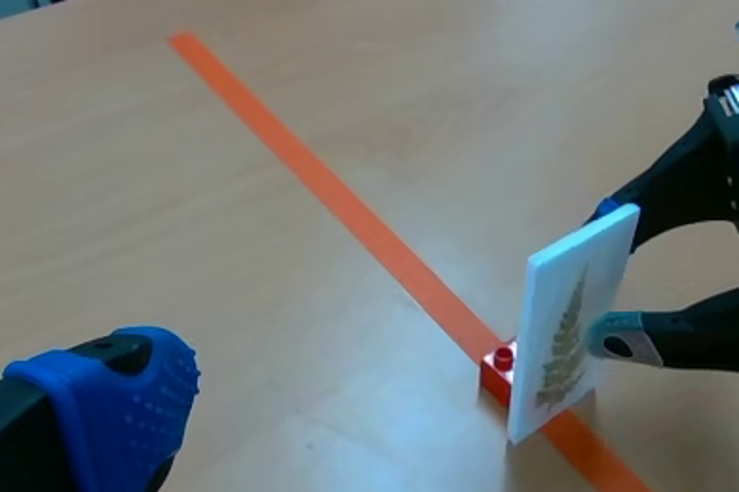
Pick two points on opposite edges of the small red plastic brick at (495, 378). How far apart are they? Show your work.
Real span ~ 2.5 cm
Opposite edges: (494, 397), (499, 346)
Apparent span = sqrt((499 - 494)**2 + (397 - 346)**2) = 51 px
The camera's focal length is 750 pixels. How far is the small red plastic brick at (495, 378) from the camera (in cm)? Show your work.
Distance = focal length * real span / apparent span = 750 * 2.5 / 51 = 36.8 cm
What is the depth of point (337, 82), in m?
0.512
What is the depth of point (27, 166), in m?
0.451
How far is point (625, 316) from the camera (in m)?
0.303
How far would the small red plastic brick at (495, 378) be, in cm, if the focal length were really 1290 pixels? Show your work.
Distance = focal length * real span / apparent span = 1290 * 2.5 / 51 = 63.2 cm
